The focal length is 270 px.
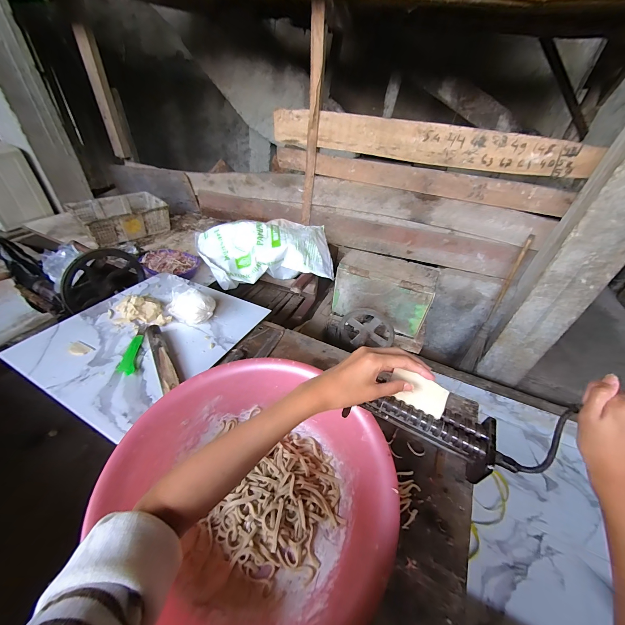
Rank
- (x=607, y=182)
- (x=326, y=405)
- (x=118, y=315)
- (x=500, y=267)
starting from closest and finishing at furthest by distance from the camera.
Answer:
(x=326, y=405), (x=118, y=315), (x=607, y=182), (x=500, y=267)

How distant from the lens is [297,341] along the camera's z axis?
776mm

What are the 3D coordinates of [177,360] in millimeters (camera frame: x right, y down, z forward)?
(-339, 119, 682)

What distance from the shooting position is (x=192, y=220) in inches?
75.68

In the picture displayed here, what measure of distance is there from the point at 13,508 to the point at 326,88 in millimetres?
3319

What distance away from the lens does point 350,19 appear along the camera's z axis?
187.6 cm

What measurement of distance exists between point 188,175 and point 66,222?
0.80 metres

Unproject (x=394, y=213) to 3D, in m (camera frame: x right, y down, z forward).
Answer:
(0.477, -0.579, 1.591)

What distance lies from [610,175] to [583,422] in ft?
4.24

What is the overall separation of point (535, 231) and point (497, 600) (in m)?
1.58

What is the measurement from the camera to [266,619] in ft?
1.16

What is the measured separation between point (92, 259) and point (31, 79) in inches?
61.51

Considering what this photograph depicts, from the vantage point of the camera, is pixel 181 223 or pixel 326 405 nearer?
pixel 326 405

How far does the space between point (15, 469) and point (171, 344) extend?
142.4cm

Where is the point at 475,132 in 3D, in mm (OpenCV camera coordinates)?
(757, -834, 1259)

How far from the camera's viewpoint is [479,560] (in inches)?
40.48

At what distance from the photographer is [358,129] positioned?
140.2 centimetres

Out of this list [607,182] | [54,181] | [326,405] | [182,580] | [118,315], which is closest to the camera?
[326,405]

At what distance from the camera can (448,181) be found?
1.41 m

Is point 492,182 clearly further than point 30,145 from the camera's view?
No

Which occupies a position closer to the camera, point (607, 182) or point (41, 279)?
point (41, 279)

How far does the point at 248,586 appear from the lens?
38.0 cm

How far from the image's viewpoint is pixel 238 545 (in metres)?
0.41
